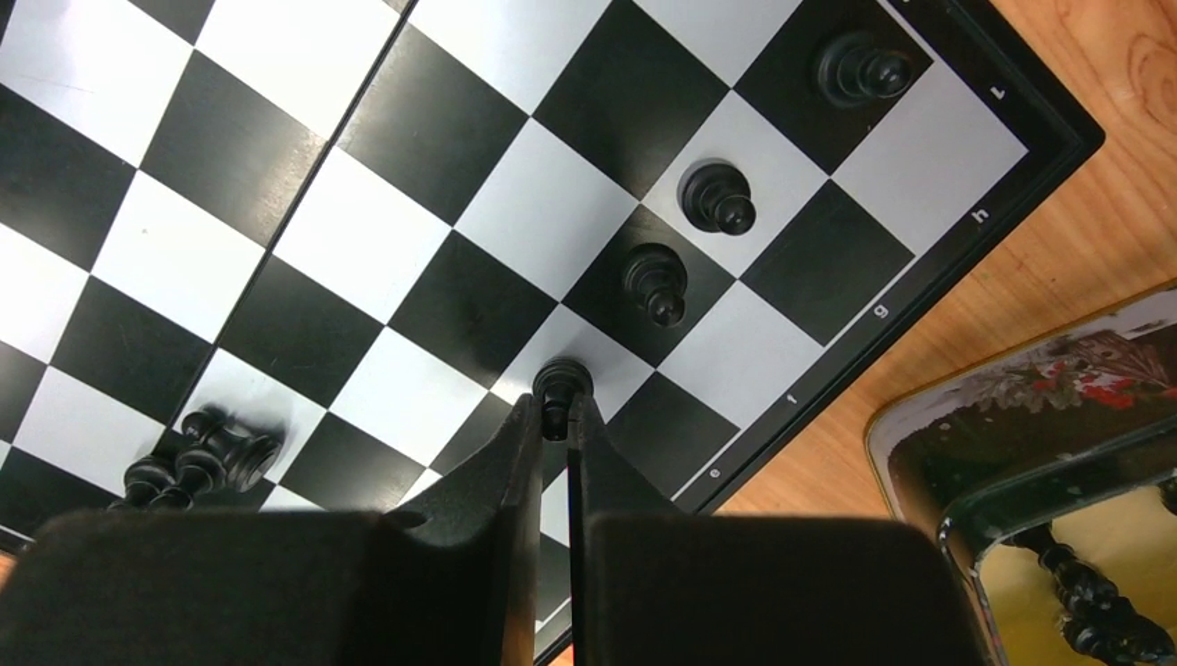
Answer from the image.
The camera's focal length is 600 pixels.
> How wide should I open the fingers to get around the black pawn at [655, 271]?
0.6 inches
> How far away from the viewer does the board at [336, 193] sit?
5.4 inches
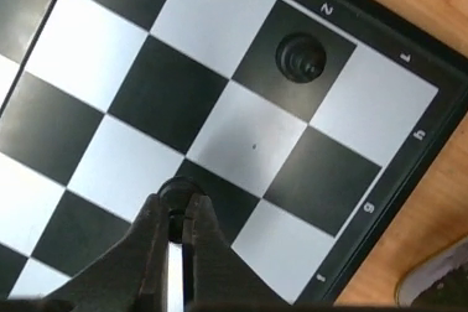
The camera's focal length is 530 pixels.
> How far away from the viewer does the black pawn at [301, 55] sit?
7.0 inches
